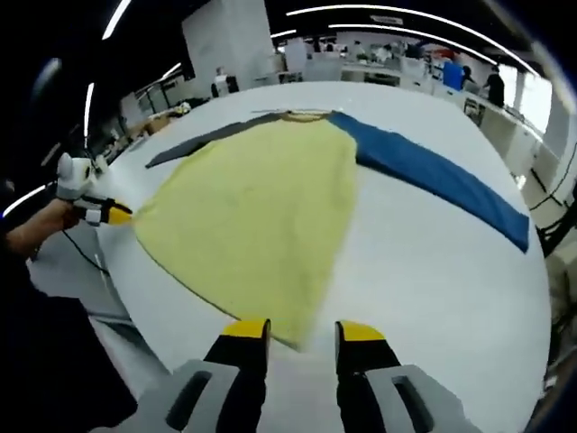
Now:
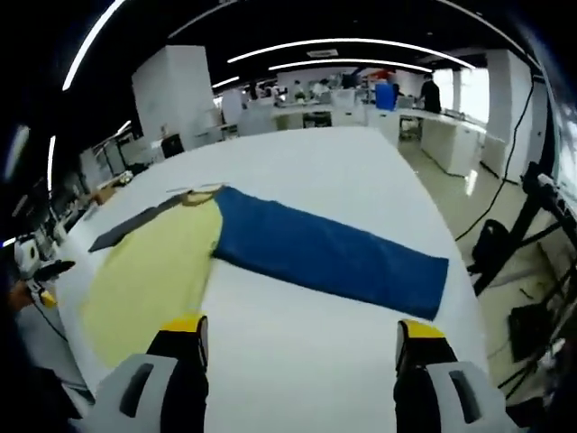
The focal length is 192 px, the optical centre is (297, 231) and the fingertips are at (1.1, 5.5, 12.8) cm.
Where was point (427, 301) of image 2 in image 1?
[522, 239]
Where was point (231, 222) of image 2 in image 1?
[361, 139]
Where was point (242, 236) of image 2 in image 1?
[382, 153]
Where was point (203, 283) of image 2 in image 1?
[353, 186]
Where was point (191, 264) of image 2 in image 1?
[326, 169]
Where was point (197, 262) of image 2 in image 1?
[335, 167]
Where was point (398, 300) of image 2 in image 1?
[507, 231]
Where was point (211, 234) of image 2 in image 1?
[342, 145]
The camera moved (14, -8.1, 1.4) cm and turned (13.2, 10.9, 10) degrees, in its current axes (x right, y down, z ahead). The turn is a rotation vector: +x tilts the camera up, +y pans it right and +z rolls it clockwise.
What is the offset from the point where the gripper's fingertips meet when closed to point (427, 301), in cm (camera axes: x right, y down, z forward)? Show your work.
In image 1: (522, 239)
Lens distortion: too large to triangulate
Depth ≈ 16.1 cm
Right of the camera ≈ 13.8 cm
Down from the camera ≈ 7.5 cm
From the fingertips = (right, down, depth) - fingertips = (13.8, 7.5, 16.1) - (1.1, 5.5, 12.8) = (12.7, 2.0, 3.3) cm
Between the fingers? no
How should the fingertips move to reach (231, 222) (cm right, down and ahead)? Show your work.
In image 1: (361, 139)
Lens distortion: too large to triangulate
Depth ≈ 31.5 cm
Right of the camera ≈ -11.4 cm
Down from the camera ≈ -1.6 cm
From the fingertips = (right, down, depth) - fingertips = (-11.4, -1.6, 31.5) - (1.1, 5.5, 12.8) = (-12.5, -7.1, 18.7) cm
Between the fingers? no
